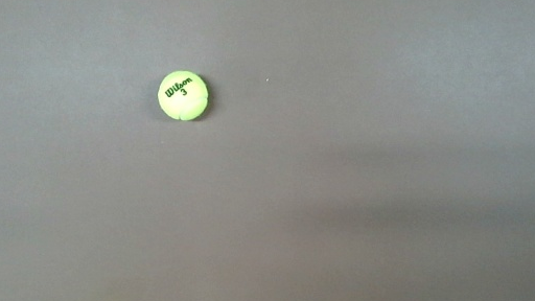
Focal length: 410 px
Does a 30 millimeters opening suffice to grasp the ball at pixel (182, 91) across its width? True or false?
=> false
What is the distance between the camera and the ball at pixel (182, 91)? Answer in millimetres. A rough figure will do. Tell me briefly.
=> Around 543 millimeters.
